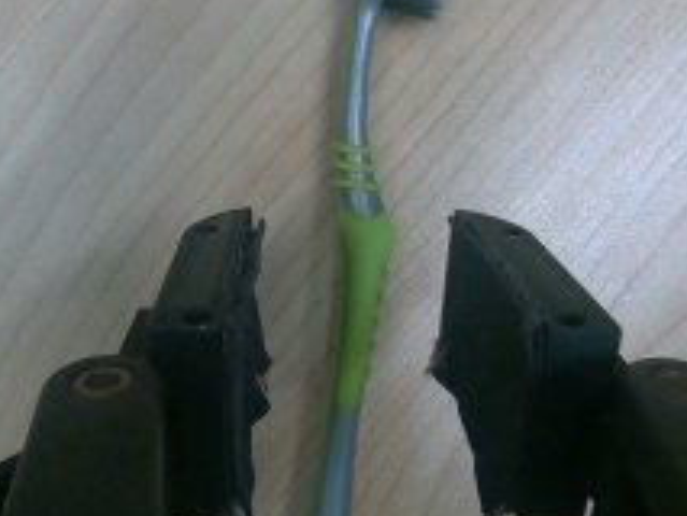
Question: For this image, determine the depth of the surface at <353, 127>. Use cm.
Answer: 13.9

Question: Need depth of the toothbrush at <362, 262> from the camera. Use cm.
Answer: 13.9

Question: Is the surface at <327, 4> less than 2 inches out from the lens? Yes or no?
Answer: No

